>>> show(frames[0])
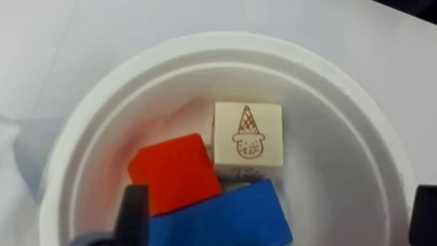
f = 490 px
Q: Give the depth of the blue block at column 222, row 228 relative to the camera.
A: 20.9 centimeters
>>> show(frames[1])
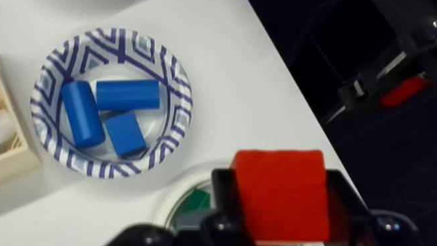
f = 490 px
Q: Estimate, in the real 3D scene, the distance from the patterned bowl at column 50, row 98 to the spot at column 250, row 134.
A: 20.2 centimeters
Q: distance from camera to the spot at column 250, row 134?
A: 50.5 centimeters
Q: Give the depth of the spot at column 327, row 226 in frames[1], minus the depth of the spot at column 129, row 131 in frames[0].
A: -6.2 centimeters
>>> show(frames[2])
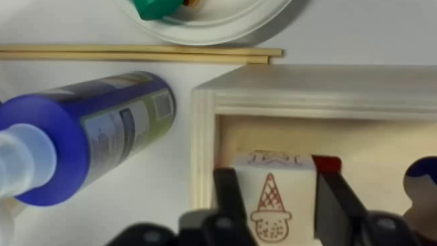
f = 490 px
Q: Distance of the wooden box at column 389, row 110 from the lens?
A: 17.6 centimeters
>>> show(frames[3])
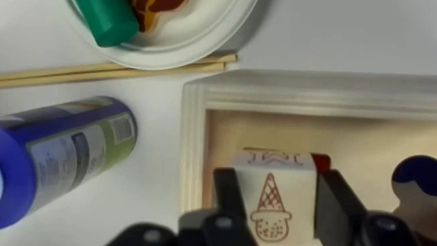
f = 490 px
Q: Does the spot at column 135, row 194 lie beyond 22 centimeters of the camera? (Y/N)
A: Y
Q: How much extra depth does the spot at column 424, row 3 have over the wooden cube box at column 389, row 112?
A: 12.7 centimeters
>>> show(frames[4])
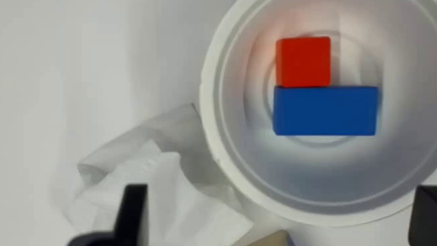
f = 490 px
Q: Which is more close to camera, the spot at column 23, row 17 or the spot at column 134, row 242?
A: The spot at column 134, row 242
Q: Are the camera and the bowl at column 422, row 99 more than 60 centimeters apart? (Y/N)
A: N
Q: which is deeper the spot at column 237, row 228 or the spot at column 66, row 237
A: The spot at column 66, row 237
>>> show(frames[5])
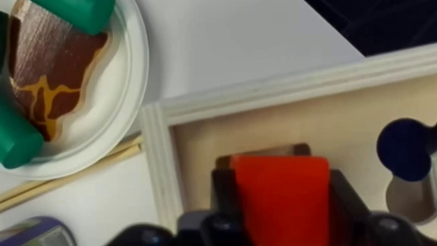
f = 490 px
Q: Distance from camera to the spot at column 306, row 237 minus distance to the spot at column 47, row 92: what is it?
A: -14.5 centimeters
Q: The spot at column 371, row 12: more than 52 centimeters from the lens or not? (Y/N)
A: Y
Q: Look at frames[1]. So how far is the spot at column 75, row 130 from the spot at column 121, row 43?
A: 9.9 centimeters
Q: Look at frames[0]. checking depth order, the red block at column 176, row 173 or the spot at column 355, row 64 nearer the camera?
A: The red block at column 176, row 173
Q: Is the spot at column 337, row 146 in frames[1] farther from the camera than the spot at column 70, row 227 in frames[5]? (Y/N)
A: Y
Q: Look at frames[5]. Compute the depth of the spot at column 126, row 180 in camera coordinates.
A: 31.5 centimeters
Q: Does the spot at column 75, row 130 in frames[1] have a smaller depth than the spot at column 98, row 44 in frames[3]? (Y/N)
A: N
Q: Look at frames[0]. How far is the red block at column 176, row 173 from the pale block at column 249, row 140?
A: 3.7 centimeters
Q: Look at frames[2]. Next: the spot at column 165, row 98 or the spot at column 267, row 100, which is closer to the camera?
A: The spot at column 267, row 100
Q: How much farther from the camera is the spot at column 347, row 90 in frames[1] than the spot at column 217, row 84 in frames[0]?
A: 22.3 centimeters
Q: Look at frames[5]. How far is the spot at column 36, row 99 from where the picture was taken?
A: 30.5 centimeters
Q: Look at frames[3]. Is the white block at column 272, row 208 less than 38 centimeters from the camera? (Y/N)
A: Y
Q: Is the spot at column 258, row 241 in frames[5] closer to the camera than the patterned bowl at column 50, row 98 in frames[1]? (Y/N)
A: Y
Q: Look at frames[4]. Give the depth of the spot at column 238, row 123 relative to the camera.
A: 31.8 centimeters
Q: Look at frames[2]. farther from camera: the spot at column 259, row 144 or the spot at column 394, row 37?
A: The spot at column 394, row 37
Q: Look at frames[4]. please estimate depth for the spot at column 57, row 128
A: 35.3 centimeters
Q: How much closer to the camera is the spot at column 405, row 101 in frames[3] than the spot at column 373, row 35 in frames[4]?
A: 15.1 centimeters
